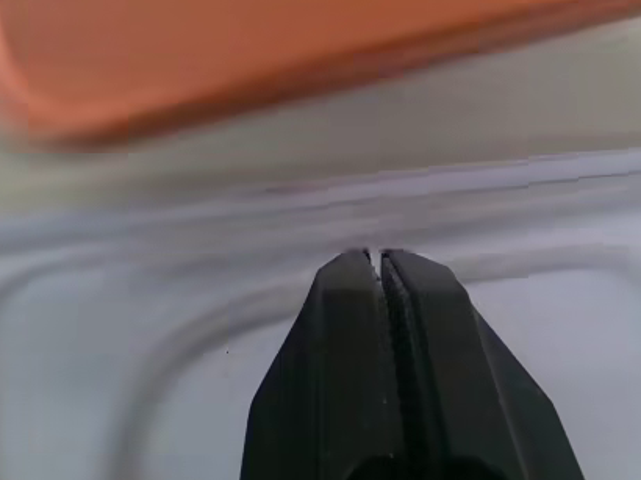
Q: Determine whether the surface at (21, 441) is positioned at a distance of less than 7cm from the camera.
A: No.
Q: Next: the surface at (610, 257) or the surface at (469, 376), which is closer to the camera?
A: surface at (469, 376)
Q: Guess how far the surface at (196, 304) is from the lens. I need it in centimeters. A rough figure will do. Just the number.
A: 11
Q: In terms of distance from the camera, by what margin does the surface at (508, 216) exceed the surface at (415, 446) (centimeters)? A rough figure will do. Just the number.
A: 9
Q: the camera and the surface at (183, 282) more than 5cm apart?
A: Yes.
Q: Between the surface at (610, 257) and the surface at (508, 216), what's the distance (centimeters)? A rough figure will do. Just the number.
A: 3
